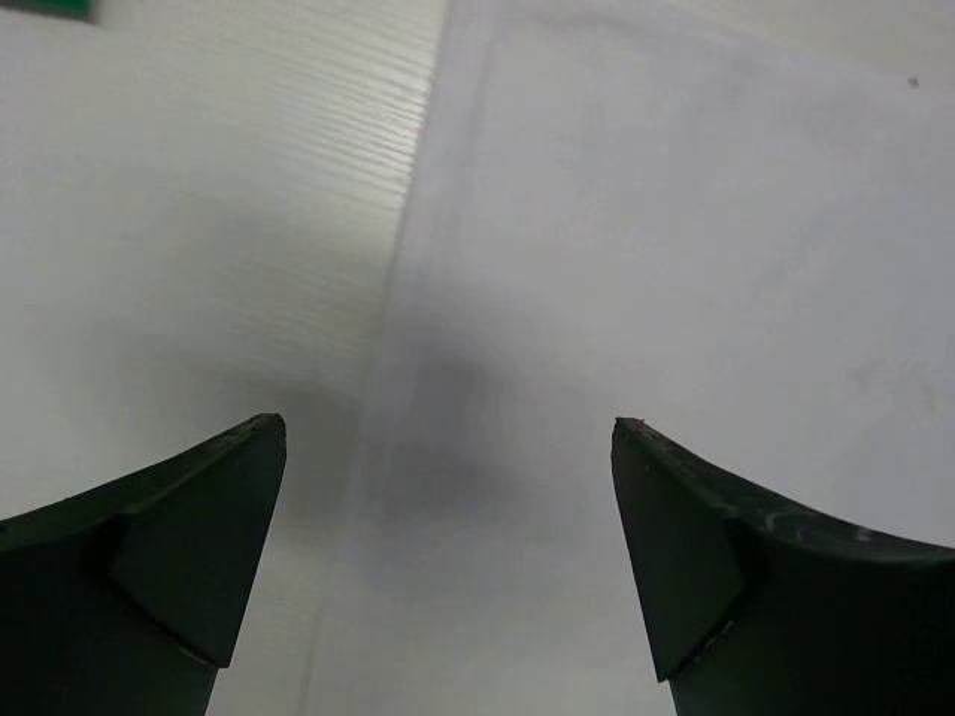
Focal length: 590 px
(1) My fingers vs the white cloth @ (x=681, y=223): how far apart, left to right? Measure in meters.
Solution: right 0.09
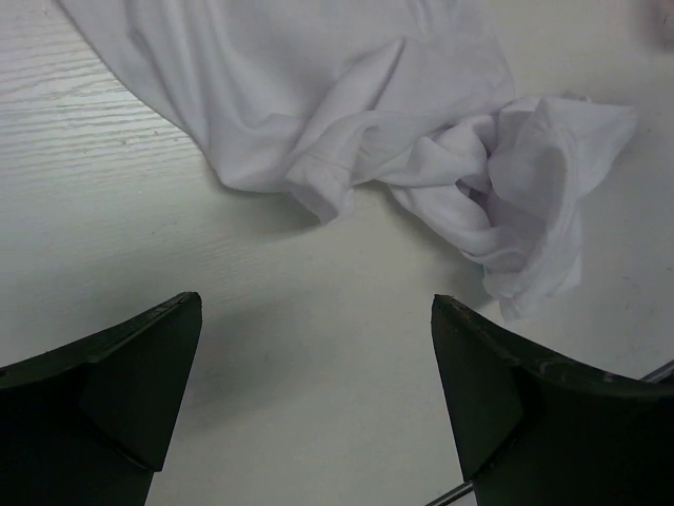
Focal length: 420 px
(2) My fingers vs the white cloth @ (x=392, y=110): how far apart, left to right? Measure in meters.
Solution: right 0.04
